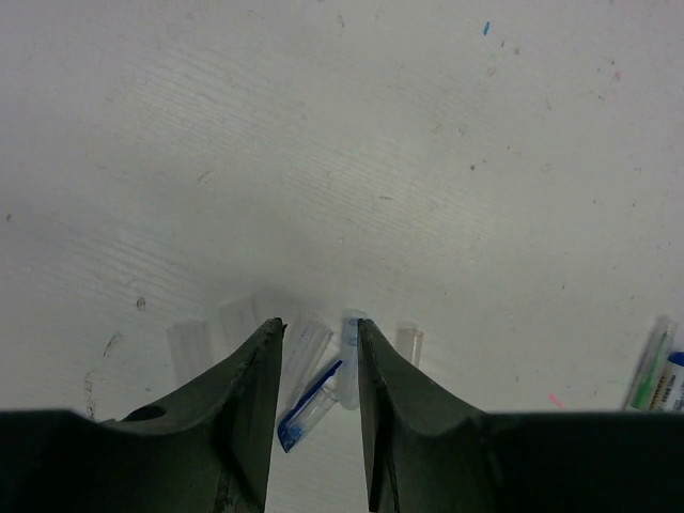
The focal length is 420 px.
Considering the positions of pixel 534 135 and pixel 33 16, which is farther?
pixel 534 135

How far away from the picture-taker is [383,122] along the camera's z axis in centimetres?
18.9

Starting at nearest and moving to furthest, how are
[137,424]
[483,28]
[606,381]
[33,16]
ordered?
[137,424], [33,16], [483,28], [606,381]

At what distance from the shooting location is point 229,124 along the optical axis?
17.8cm

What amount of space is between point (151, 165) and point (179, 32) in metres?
0.06

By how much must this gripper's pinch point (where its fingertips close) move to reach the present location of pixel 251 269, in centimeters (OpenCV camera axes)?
(-3.6, -2.0, 4.0)

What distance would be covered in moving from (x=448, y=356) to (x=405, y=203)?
8.0 centimetres

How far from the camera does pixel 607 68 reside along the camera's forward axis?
8.07 inches

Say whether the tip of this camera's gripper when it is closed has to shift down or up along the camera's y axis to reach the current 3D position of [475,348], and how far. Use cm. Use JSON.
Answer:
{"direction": "down", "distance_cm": 2.1}

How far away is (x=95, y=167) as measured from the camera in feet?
0.56

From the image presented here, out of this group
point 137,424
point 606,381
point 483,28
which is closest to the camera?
point 137,424

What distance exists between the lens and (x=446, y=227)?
20.1cm

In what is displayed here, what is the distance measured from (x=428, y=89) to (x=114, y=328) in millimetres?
176

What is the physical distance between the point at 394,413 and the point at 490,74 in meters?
0.18

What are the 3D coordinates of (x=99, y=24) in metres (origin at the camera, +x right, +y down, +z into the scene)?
(-0.099, -0.094, 0.164)

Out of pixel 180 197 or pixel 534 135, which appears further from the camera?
pixel 534 135

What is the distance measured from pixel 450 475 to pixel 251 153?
163 mm

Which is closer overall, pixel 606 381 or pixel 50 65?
pixel 50 65

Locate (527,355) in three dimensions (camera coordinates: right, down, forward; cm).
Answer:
(9.4, 5.0, 21.9)

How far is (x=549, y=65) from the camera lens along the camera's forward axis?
0.20 metres

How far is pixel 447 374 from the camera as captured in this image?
0.21 metres

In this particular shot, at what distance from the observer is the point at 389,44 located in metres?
0.18

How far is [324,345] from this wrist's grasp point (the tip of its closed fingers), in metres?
0.05

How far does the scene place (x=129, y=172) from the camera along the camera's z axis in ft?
0.57

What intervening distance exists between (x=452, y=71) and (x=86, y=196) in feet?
0.56

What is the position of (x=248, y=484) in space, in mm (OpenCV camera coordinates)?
(-20, 46, 84)

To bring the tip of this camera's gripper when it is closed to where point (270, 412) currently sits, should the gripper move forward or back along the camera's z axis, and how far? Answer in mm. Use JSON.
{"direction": "back", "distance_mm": 32}
